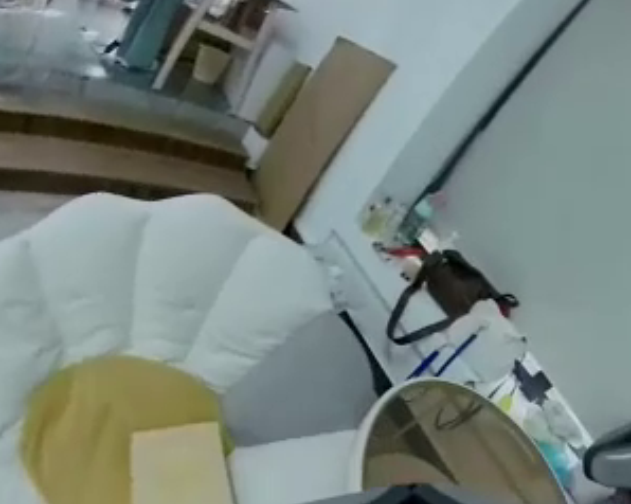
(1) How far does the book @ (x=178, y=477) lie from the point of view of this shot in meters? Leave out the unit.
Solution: 0.448
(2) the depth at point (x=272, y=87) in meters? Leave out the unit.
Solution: 2.127
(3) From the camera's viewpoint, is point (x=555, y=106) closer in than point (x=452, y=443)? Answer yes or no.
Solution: No
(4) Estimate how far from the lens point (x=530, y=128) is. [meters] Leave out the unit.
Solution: 1.049
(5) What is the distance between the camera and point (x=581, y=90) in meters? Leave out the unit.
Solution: 0.894
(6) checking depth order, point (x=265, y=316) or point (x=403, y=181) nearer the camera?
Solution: point (x=265, y=316)
